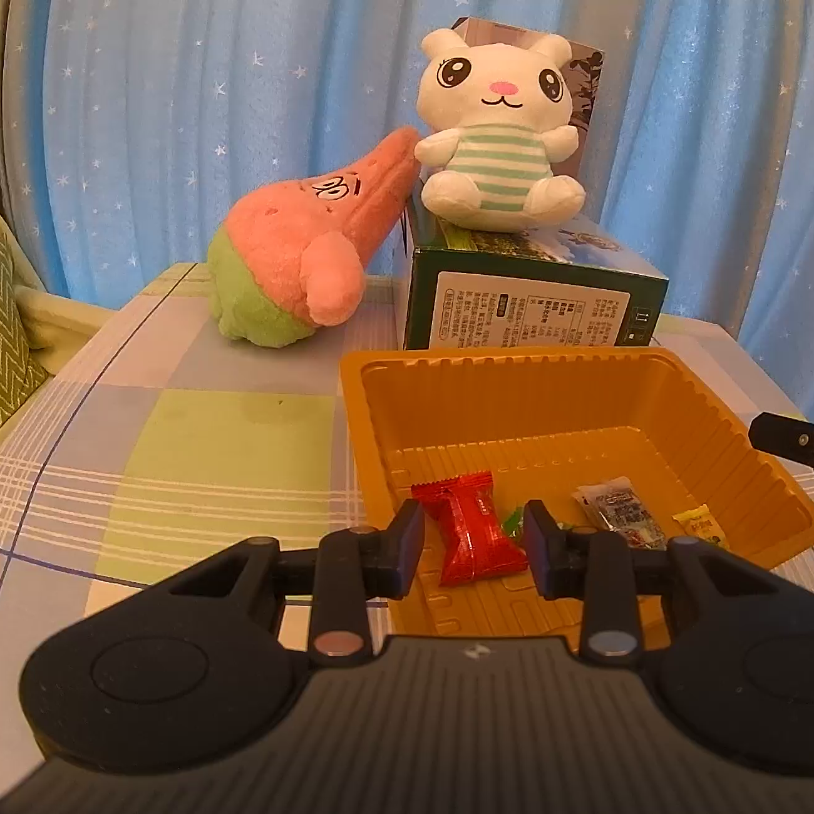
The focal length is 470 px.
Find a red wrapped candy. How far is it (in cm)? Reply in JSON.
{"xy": [476, 538], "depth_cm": 24.3}
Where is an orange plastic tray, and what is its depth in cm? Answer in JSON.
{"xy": [488, 362], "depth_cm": 32.2}
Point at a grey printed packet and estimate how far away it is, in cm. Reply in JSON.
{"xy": [620, 511], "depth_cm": 28.2}
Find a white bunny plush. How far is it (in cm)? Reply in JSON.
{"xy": [501, 144], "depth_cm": 30.4}
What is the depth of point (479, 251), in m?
0.31
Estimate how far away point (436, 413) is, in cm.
32.4
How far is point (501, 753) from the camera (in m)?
0.04
